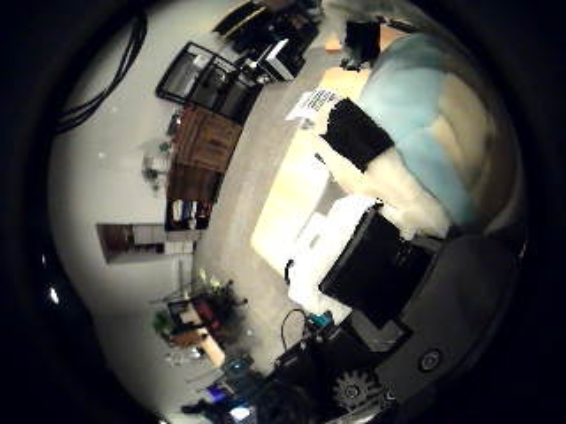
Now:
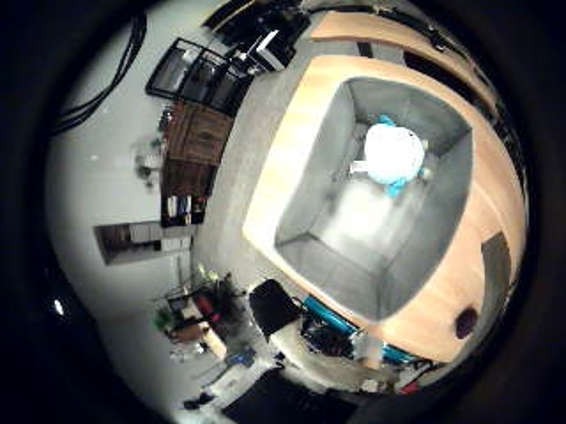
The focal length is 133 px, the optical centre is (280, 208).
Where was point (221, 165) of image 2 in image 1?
[228, 172]
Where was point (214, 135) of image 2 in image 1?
[223, 142]
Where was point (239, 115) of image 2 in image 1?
[248, 124]
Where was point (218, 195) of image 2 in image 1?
[224, 202]
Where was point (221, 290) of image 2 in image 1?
[223, 297]
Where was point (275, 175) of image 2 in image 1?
[286, 187]
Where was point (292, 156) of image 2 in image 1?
[305, 169]
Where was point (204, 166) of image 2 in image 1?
[211, 173]
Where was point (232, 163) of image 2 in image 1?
[239, 171]
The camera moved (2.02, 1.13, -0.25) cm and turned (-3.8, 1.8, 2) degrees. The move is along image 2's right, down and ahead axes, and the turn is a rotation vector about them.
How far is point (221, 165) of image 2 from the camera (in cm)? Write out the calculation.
Same point in image 1: (228, 172)
Lens distortion: small
Corrected for the turn = (228, 172) rotated by (3.8, -1.8, -2) degrees = (221, 164)
Shift in y = 164 - 165 = -1 px, too small to triangulate
Estimated depth: about 196.5 cm
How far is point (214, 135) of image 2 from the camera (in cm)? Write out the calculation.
Same point in image 1: (223, 142)
Lens distortion: too large to triangulate
Estimated depth: about 168.1 cm
